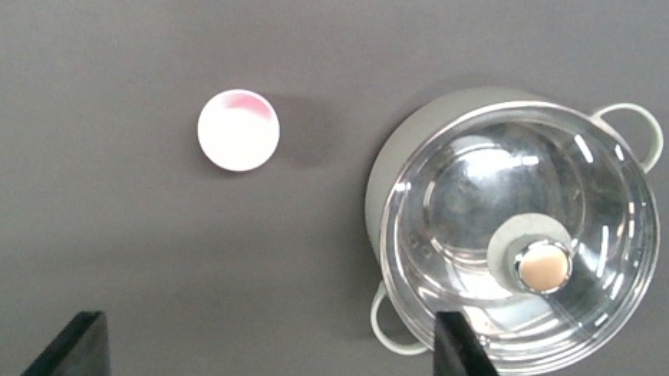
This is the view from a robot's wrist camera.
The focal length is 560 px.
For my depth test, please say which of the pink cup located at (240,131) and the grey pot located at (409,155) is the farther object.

pink cup

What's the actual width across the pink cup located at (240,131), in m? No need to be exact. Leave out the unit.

0.08

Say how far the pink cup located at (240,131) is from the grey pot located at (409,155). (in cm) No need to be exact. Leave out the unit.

19

